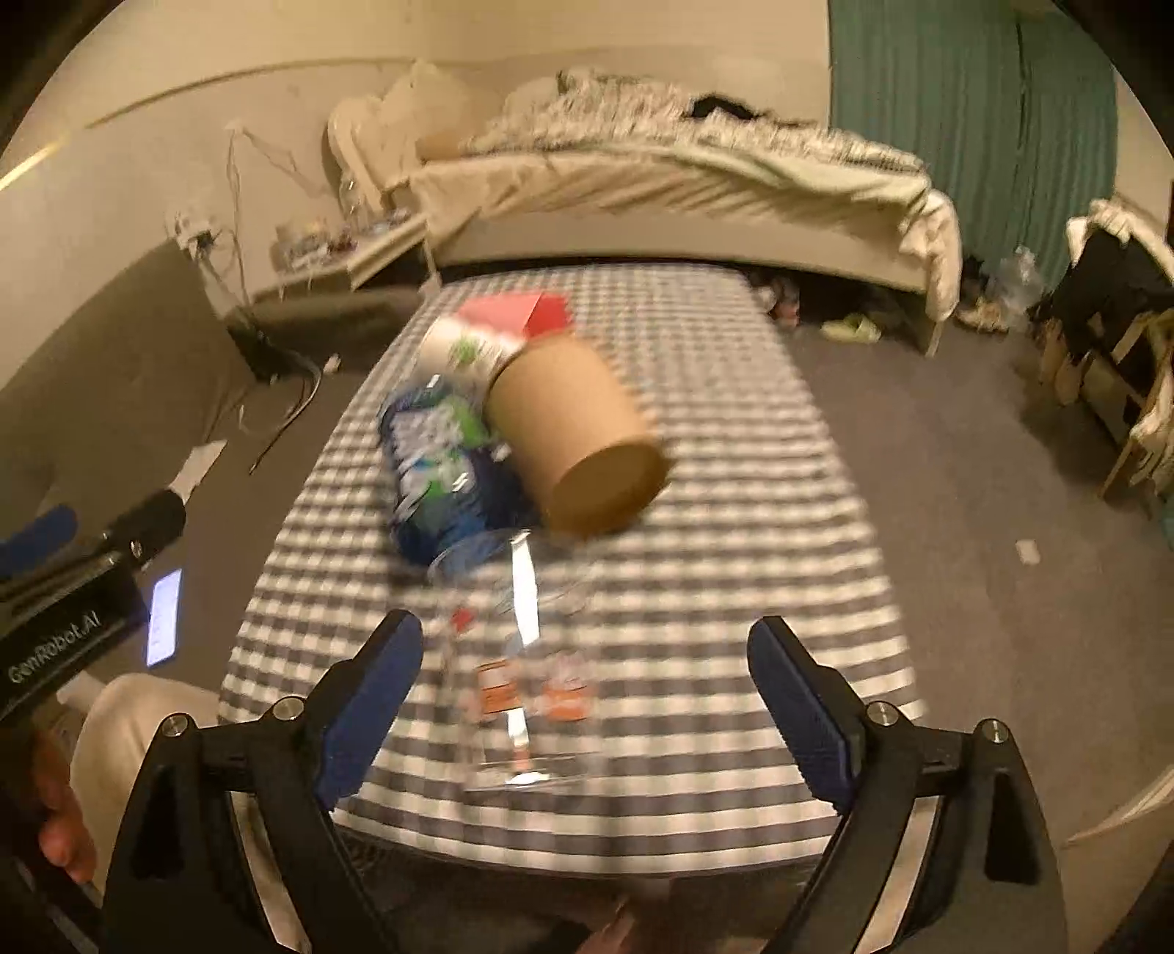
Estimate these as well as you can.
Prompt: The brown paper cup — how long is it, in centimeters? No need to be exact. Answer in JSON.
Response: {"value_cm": 12}

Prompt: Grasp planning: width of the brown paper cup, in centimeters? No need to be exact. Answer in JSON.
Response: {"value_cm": 7}

